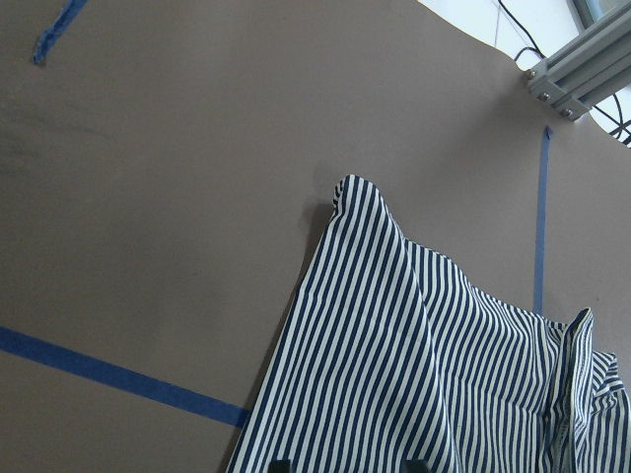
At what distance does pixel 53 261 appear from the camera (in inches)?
9.29

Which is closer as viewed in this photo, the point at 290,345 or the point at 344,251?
the point at 290,345

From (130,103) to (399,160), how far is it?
7.85 inches

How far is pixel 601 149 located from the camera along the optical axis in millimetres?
496

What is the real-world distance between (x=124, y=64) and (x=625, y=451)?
461 millimetres

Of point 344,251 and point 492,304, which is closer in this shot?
point 344,251

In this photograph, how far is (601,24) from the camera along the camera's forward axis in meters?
0.40

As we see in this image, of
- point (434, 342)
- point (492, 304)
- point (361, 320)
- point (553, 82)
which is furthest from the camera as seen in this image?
point (553, 82)

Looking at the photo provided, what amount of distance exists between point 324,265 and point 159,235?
105 millimetres

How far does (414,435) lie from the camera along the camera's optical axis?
0.28 m

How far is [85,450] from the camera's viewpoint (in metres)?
0.21

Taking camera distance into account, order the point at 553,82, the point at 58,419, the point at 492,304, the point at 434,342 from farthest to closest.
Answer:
the point at 553,82, the point at 492,304, the point at 434,342, the point at 58,419

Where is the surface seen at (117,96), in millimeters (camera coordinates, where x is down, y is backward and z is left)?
(-88, -280, 121)

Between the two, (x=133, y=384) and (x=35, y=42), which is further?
(x=35, y=42)

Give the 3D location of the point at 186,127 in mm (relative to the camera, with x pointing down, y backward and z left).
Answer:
(-71, -293, 83)

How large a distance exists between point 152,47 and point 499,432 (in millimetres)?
350

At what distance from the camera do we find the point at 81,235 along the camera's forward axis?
0.807 feet

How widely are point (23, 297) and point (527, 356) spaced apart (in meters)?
0.33

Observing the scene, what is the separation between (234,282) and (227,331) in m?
0.03

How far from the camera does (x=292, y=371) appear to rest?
0.27m

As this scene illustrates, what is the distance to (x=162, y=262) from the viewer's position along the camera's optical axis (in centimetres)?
25.9

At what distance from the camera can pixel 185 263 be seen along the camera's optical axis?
0.868 feet

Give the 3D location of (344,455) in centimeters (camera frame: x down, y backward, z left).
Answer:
(12.5, -26.4, -1.6)
